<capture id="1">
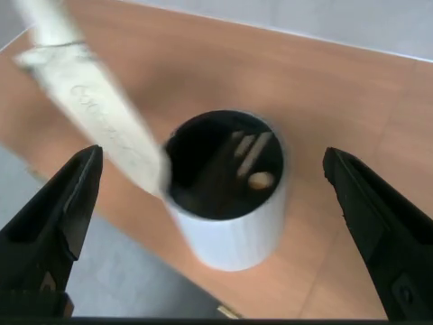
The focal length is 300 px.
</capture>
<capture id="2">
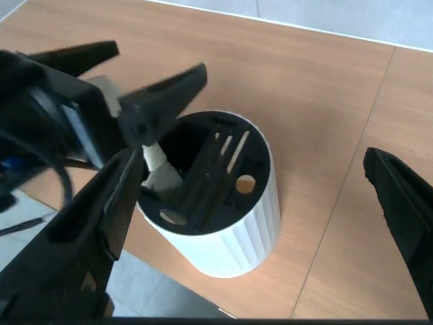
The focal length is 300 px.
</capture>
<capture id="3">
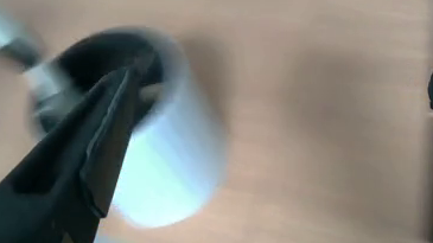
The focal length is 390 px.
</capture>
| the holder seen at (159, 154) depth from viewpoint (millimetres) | 416 |
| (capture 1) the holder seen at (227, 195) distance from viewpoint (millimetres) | 322 |
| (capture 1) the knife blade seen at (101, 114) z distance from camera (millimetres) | 239 |
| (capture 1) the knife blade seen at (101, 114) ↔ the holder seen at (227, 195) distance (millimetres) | 156 |
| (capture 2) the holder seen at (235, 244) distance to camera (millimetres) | 328 |
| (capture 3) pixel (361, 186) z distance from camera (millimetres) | 491 |
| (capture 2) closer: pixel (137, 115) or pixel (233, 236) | pixel (137, 115) |
